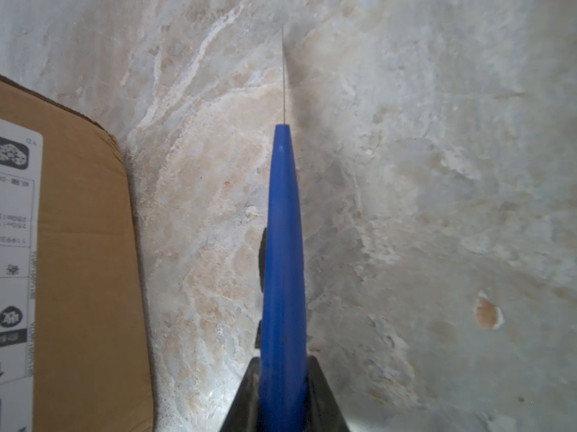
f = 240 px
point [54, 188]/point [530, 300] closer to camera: Point [530, 300]
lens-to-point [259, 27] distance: 137 millimetres
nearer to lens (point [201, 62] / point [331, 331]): Point [331, 331]
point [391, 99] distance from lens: 108 millimetres
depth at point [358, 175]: 108 millimetres
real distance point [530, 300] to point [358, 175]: 71 millimetres
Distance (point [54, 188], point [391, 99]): 162 millimetres
